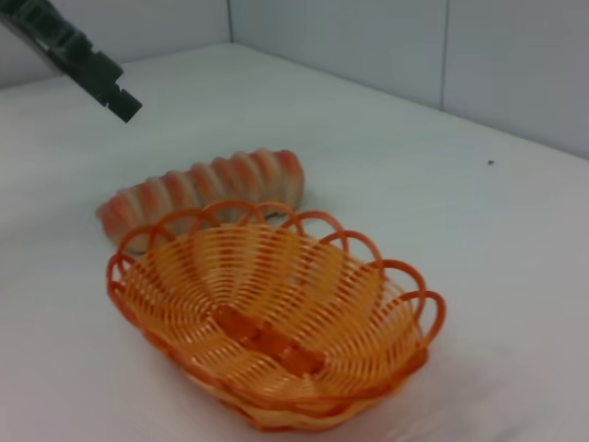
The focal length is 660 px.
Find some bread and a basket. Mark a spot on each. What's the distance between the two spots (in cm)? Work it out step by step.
Bread: pixel (202, 187), depth: about 43.5 cm
Basket: pixel (345, 299), depth: about 34.7 cm
Difference across the image: about 9.9 cm
Depth difference = 43.5 - 34.7 = 8.8 cm
Total distance = sqrt(difference across the image^2 + depth difference^2) = sqrt(9.9^2 + 8.8^2) = 13.2 cm
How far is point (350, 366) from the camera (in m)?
0.31
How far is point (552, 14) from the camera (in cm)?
51.3
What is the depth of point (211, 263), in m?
0.39
